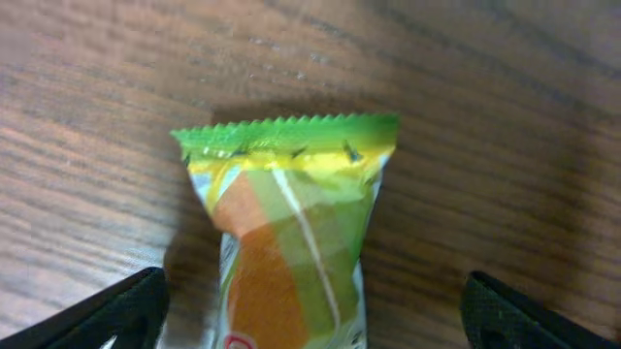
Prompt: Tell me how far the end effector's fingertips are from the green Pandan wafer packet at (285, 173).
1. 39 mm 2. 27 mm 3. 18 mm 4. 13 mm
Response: 1

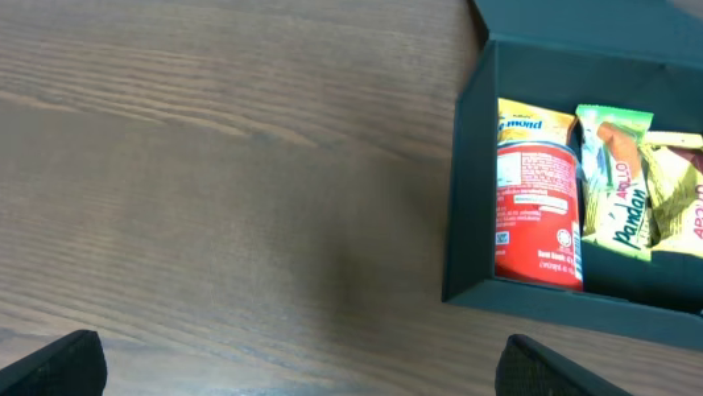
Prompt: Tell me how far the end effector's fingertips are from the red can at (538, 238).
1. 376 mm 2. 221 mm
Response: 2

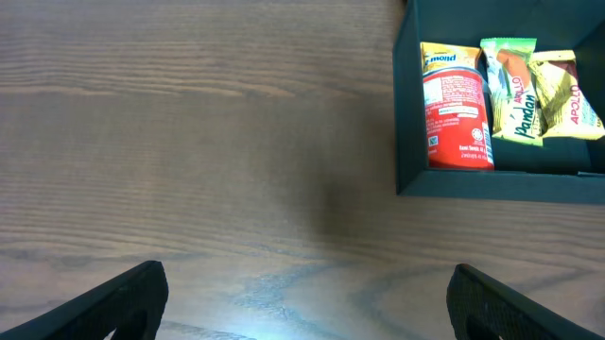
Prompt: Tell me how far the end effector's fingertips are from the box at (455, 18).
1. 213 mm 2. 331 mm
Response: 2

